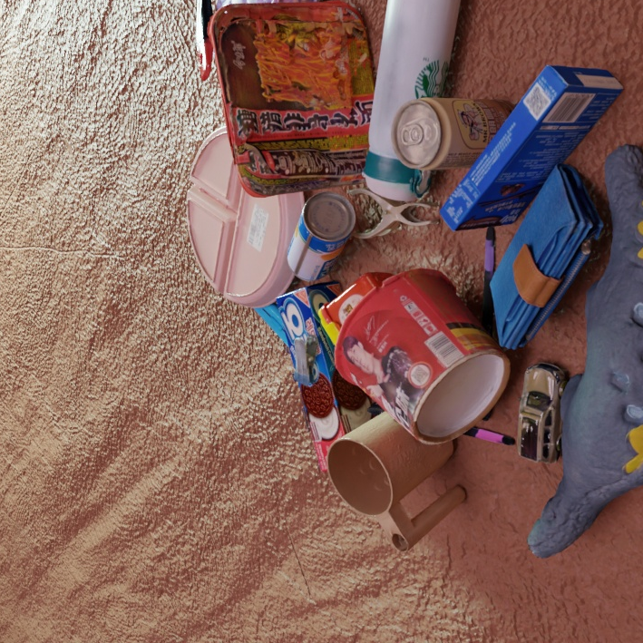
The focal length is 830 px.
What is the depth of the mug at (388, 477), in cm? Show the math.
Edge pixels: (356, 427), (440, 521)
Real size ≈ 12.5 cm
Size in pixels = √((440 − 356)² + (521 − 427)²) = 126 px
Depth = focal length × real size ÷ size in pixels = 830 × 12.5 ÷ 126 = 82.3 cm
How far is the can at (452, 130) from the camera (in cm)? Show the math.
Edge pixels: (392, 126), (501, 126)
Real size ≈ 9.3 cm
Size in pixels = 501 − 392 = 109 px
Depth = focal length × real size ÷ size in pixels = 830 × 9.3 ÷ 109 = 70.8 cm
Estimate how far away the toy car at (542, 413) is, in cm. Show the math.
Edge pixels: (546, 363), (536, 462)
Real size ≈ 8.9 cm
Size in pixels = √((546 − 536)² + (462 − 363)²) = 100 px
Depth = focal length × real size ÷ size in pixels = 830 × 8.9 ÷ 100 = 73.9 cm
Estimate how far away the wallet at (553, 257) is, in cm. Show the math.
Edge pixels: (586, 187), (498, 341)
Real size ≈ 14.7 cm
Size in pixels = √((586 − 498)² + (341 − 187)²) = 177 px
Depth = focal length × real size ÷ size in pixels = 830 × 14.7 ÷ 177 = 68.9 cm
